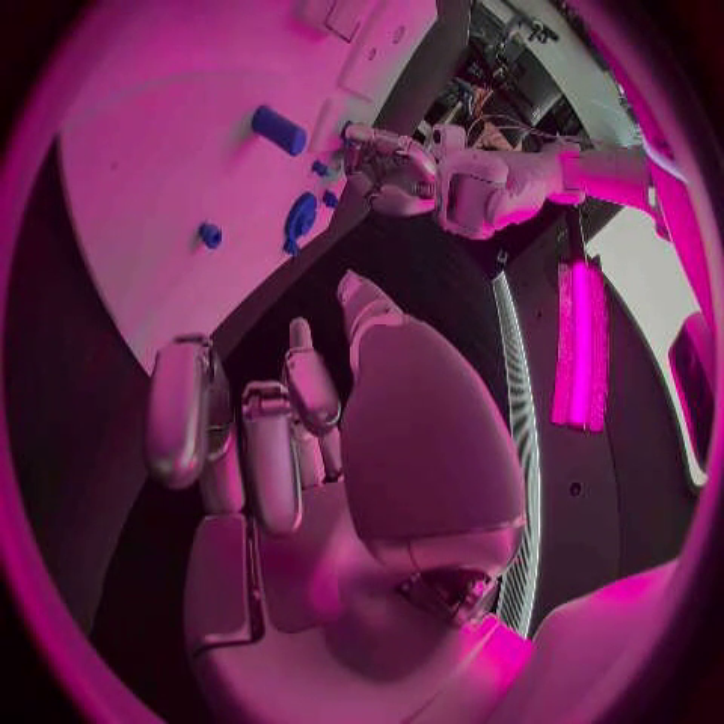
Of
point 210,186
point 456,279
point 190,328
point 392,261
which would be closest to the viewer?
point 210,186

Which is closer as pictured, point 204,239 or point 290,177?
point 204,239

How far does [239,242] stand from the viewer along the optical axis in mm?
169

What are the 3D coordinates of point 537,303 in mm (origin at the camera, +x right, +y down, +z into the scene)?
(1746, -447, 1470)

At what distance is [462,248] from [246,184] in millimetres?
2571

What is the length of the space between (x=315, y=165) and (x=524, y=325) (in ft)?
6.92

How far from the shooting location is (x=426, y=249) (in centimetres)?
158.9

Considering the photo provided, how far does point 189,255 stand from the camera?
112 mm

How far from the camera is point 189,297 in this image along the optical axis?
0.457 feet

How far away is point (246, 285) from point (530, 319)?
7.187 ft

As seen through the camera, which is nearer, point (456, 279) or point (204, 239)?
point (204, 239)

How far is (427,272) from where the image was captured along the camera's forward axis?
1.45m

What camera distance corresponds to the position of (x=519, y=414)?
1.22 meters

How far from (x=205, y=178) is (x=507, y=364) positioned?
2037mm

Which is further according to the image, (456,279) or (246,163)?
(456,279)

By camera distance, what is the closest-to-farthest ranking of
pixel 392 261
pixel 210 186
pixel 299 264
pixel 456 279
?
pixel 210 186
pixel 299 264
pixel 392 261
pixel 456 279

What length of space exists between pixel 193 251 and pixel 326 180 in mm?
231

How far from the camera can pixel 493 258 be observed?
7.012 ft

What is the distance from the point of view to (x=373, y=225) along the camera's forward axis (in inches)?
53.38

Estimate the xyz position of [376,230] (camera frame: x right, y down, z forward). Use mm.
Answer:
(143, -760, 1347)

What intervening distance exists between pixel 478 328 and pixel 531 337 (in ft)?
1.76

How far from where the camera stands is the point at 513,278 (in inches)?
75.52

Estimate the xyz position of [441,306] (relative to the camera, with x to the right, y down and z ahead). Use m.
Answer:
(0.602, -0.313, 1.357)
